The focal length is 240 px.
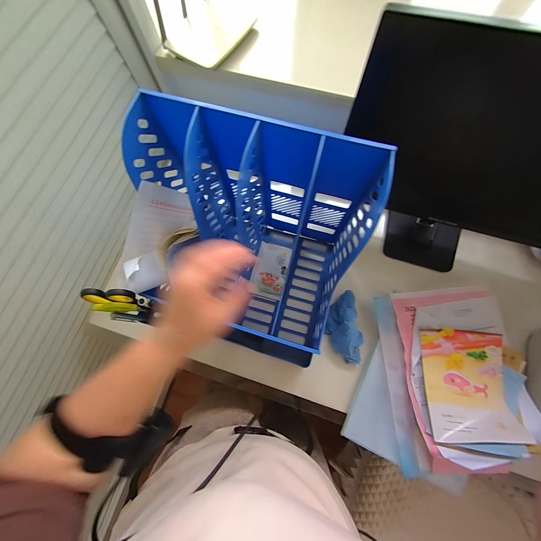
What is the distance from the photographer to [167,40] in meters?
0.49

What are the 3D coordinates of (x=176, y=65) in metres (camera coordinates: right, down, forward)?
(-0.212, -0.460, 0.530)

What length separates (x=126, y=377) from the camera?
23.6cm

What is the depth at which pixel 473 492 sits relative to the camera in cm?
65.4

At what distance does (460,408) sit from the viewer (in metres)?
0.43

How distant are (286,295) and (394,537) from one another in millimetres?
722

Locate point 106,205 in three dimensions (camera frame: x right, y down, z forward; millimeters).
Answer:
(-382, -150, 548)

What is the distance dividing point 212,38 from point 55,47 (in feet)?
1.06

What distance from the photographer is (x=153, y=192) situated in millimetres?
385

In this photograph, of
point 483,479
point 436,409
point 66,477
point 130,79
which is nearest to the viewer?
point 66,477

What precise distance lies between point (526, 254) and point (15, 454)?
92.2 cm

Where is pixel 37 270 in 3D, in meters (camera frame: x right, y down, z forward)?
(-0.434, 0.000, 0.440)

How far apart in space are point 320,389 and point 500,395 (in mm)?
330

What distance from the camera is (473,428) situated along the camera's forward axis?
40.9 centimetres

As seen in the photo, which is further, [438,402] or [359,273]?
[359,273]

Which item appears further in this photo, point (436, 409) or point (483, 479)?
point (483, 479)

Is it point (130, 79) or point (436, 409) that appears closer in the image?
point (436, 409)

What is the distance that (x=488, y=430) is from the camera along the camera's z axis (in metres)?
0.40

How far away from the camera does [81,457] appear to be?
0.23 meters

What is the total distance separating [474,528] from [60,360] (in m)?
1.11

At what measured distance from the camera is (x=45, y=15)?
354 mm

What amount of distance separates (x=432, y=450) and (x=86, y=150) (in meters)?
0.85

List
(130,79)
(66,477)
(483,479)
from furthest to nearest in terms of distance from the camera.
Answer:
(483,479)
(130,79)
(66,477)
